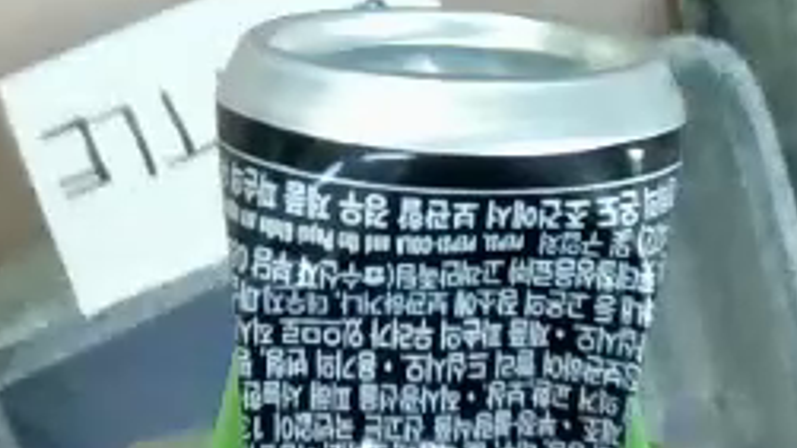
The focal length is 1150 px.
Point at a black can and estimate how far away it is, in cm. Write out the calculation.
Pixel: (452, 281)
Edge pixels: (233, 385), (636, 414)
Size in pixels = sqrt((636 - 233)^2 + (414 - 385)^2) = 404 px
True size ≈ 4.0 cm
Depth = focal length * true size / size in pixels = 1150 * 4.0 / 404 = 11.4 cm
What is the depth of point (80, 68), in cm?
33.9
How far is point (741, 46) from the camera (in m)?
0.39
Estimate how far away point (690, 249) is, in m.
0.40
